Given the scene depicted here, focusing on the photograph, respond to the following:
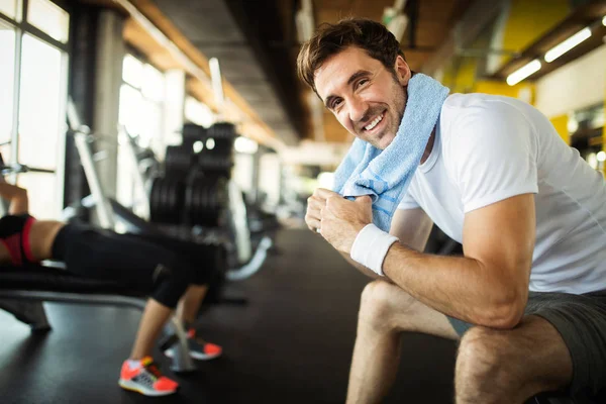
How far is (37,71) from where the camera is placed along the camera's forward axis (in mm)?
1522

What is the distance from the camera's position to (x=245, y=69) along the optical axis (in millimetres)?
4980

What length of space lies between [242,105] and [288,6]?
401 centimetres

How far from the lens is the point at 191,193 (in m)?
2.93

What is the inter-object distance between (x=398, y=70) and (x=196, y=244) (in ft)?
3.92

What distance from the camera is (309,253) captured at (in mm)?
5047

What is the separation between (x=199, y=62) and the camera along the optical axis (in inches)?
234

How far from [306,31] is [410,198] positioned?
127 inches

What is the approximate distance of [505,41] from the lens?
4145mm

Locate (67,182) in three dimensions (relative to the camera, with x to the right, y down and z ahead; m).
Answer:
(-2.11, -0.18, 3.93)

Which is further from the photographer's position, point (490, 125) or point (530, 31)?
point (530, 31)

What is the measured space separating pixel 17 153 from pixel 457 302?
5.11ft

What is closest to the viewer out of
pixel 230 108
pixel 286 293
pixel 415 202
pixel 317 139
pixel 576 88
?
pixel 415 202

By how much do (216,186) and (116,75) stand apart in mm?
2167

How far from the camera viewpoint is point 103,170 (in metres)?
4.25

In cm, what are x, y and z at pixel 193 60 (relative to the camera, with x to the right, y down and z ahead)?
(-145, -188, 582)

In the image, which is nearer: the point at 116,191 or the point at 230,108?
the point at 116,191

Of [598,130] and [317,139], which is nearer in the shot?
[598,130]

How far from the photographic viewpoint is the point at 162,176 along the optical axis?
123 inches

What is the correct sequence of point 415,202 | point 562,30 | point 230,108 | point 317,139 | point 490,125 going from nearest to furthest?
point 490,125 < point 415,202 < point 562,30 < point 230,108 < point 317,139

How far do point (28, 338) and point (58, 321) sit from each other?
266mm

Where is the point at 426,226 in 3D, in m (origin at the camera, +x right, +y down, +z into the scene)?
(0.29, 0.06, 1.04)

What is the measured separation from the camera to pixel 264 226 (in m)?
4.36
